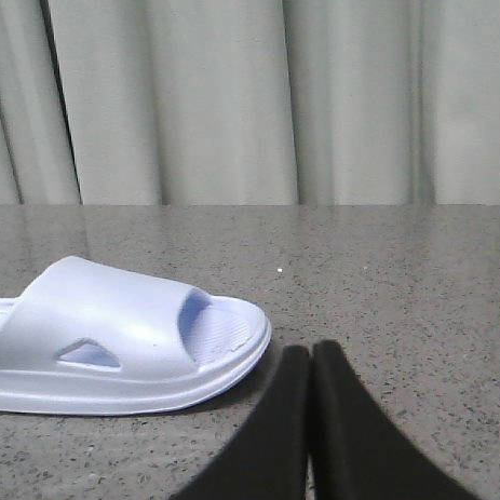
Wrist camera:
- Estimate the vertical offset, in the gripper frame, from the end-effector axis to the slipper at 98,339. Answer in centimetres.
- Down: 6.8cm.
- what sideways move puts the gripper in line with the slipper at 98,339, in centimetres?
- Left: 10.5cm.
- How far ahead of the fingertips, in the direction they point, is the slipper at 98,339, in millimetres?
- About 132mm.
